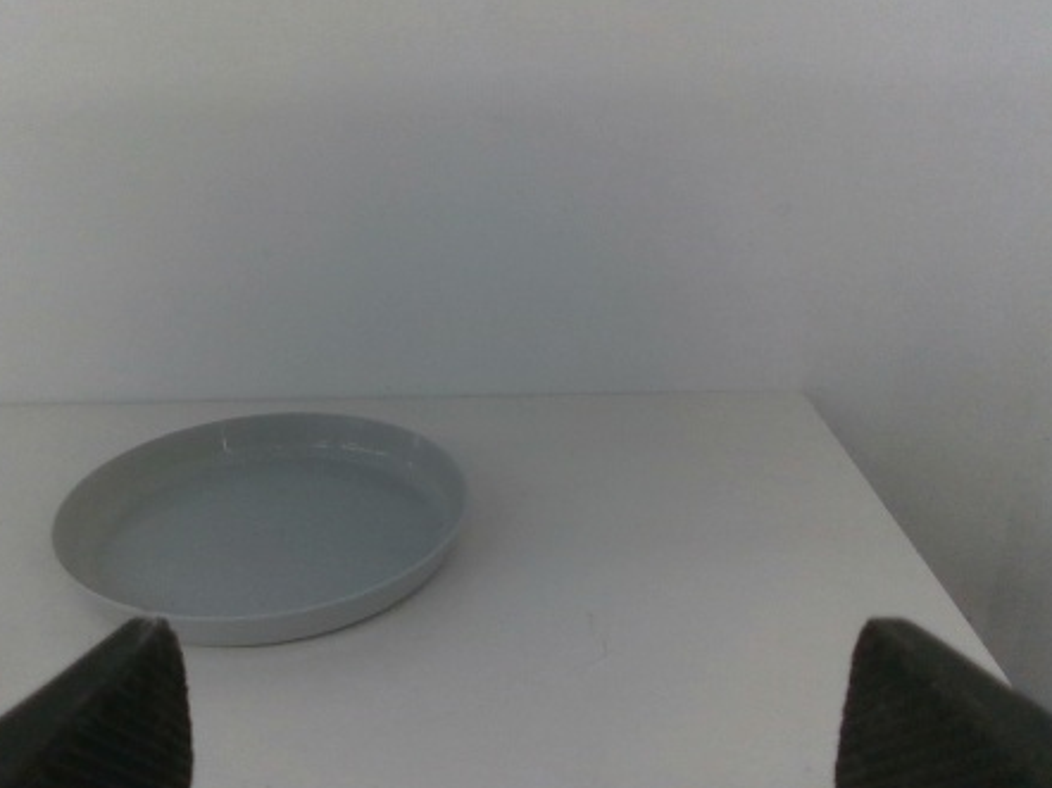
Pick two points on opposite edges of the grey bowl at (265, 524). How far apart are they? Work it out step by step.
Actual span ≈ 18.2 cm
Edge pixels: (57, 555), (463, 504)
Apparent span = sqrt((463 - 57)^2 + (555 - 504)^2) = 409 px
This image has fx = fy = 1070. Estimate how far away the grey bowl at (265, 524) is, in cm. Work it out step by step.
Distance = focal length * actual span / apparent span = 1070 * 18.2 / 409 = 47.6 cm
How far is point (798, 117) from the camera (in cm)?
58.6
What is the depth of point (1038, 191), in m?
0.606
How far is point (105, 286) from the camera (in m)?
0.620
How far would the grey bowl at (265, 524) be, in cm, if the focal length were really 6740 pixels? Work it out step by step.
Distance = focal length * actual span / apparent span = 6740 * 18.2 / 409 = 299.9 cm
